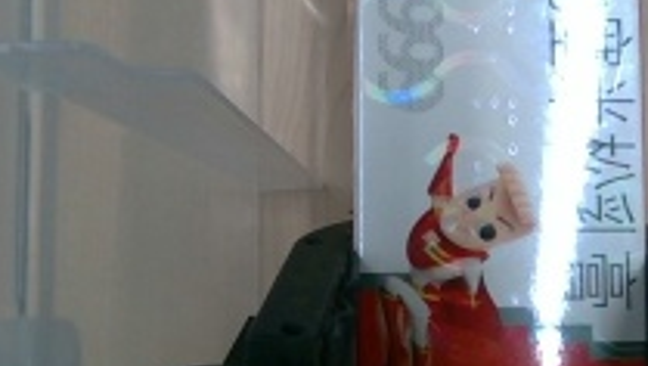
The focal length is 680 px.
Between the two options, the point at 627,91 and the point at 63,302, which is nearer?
the point at 627,91

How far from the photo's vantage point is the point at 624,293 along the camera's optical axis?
8.6 centimetres

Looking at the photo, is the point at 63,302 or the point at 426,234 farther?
the point at 63,302

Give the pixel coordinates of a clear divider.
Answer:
(144, 107)

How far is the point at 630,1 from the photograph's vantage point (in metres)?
0.091

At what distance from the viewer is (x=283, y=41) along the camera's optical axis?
0.171m

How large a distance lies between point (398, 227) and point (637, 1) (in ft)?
0.152

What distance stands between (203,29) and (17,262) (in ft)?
0.238

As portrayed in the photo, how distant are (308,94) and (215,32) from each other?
28 millimetres

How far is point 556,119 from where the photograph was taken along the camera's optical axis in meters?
0.091

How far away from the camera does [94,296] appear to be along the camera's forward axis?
0.171 m

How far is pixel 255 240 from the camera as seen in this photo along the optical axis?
0.166m

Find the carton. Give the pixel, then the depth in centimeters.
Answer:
(500,172), 9.1 centimeters

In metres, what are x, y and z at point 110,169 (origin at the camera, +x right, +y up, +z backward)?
(-0.051, 0.003, -0.174)

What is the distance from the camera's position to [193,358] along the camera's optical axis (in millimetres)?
165

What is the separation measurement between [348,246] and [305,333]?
23 mm

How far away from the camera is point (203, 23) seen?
0.175 metres

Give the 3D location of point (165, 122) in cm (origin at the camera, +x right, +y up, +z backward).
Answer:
(-3.7, 1.4, -17.3)
